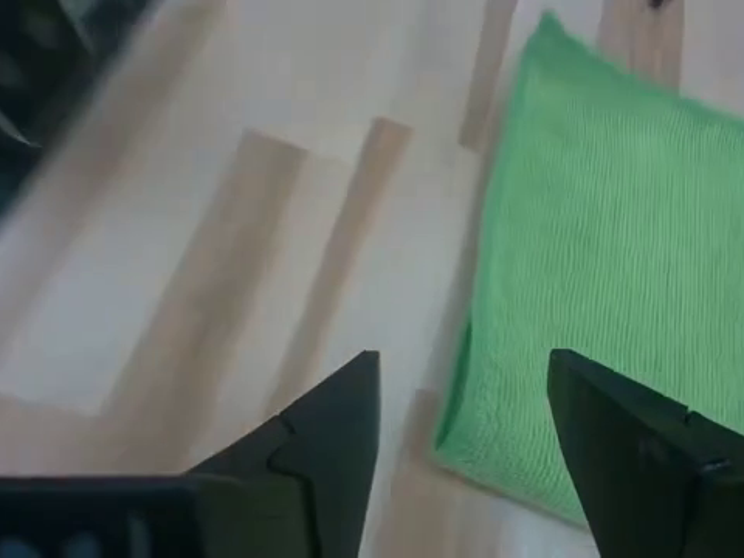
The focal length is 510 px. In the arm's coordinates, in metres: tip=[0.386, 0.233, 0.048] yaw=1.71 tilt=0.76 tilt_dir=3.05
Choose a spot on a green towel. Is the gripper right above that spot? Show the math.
Green towel: pixel (696, 256)
Going straight down, the gripper lands at: (409, 405)
Offset right in the image ≈ 0.123 m
Offset up in the image ≈ 0.065 m
Image right, in the arm's axes = (cos(yaw), sin(yaw)) = (cos(1.71), sin(1.71)) = (-0.139, 0.990)
Image up, in the arm's axes = (-sin(yaw), cos(yaw)) = (-0.990, -0.139)
Move = offset right · image right + offset up · image up = 0.123 · (-0.139, 0.990) + 0.065 · (-0.990, -0.139) = (-0.081, 0.113) m
Target = tip + move = (0.386, 0.233) + (-0.081, 0.113) = (0.305, 0.346) m
Length of the move = √((-0.081)² + 0.113²) = 0.139 m
Lined up (within 0.02 m)? 0.139 ≥ 0.02, so no
